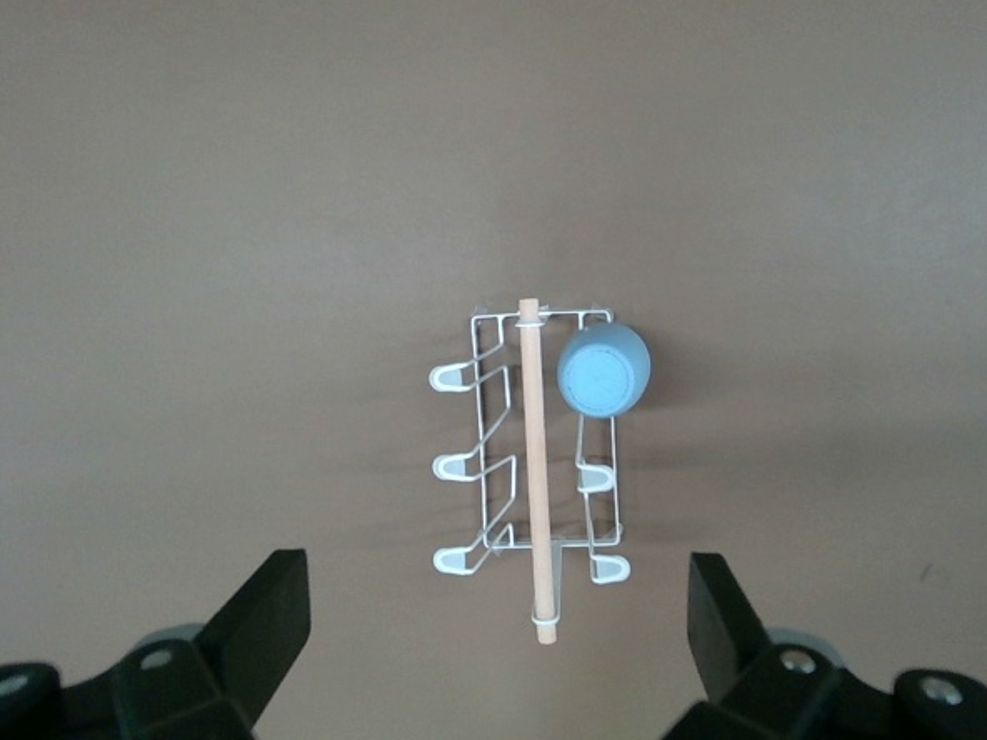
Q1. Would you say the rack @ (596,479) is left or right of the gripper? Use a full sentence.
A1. Compared with the jaws, the rack @ (596,479) is off to the right.

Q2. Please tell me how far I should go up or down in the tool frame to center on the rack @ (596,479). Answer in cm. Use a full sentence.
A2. The up/down offset of the rack @ (596,479) from the tool axis, in the gripper's frame, is 6.2 centimeters down.

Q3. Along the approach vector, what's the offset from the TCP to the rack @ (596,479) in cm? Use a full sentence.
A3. The axial distance from the jaws to the rack @ (596,479) is 30.8 centimeters.

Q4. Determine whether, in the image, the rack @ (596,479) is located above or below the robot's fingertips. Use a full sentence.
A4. The rack @ (596,479) appears above the robot's fingertips in the image.

